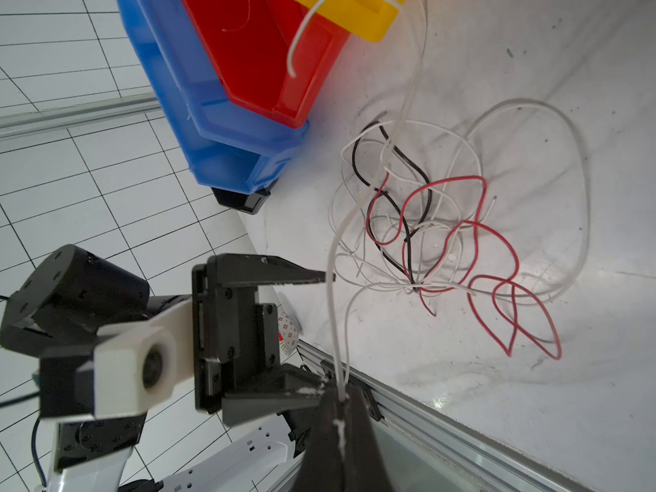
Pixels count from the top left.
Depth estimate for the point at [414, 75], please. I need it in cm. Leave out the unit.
17.8

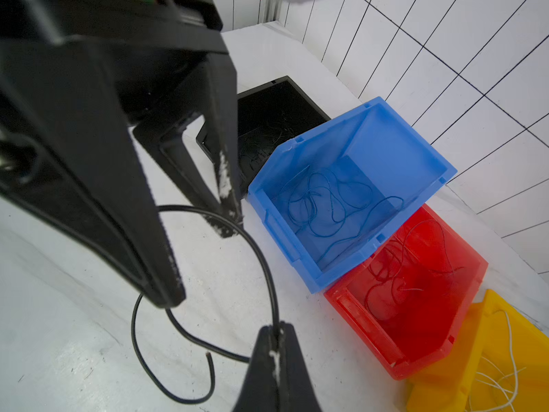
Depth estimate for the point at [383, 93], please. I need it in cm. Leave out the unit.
50.7

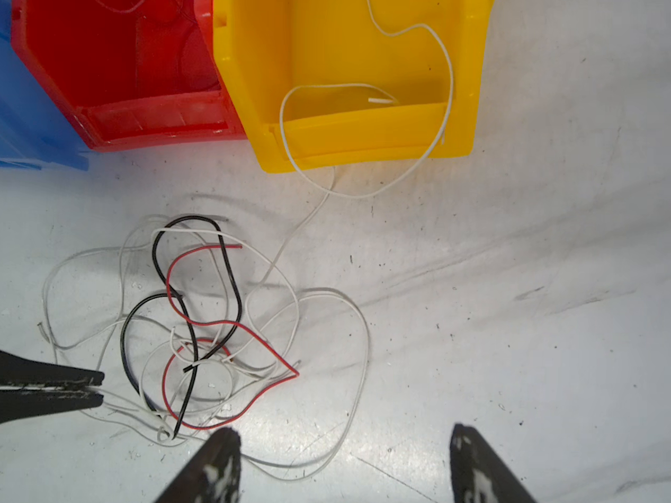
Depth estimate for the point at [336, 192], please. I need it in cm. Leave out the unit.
23.2

